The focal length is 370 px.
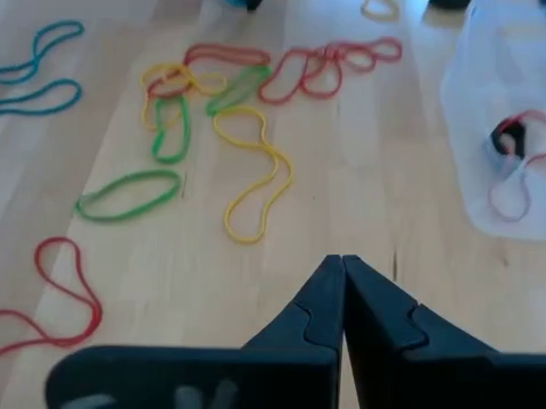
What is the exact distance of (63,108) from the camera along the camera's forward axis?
32.6 centimetres

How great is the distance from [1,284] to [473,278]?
324 millimetres

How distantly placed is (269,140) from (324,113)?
62mm

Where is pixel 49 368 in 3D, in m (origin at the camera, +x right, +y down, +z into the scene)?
(-0.132, 0.097, 0.223)

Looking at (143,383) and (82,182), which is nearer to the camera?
(143,383)

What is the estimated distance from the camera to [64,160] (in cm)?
29.8

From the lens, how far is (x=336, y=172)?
0.30m

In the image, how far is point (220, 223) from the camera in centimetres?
27.7

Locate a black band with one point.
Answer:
(507, 141)

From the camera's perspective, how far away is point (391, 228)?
28.0cm

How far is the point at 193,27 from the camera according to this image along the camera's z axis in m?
0.39

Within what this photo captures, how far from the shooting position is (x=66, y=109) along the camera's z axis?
0.33m

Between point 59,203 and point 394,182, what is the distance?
25.9 centimetres

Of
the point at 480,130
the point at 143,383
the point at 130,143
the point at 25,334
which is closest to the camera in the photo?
the point at 143,383

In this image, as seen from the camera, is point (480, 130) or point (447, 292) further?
point (480, 130)

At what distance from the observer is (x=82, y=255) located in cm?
26.0

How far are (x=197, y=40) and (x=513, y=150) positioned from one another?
1.048 feet

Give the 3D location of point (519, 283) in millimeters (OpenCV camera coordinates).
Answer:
(183, 59, 261)
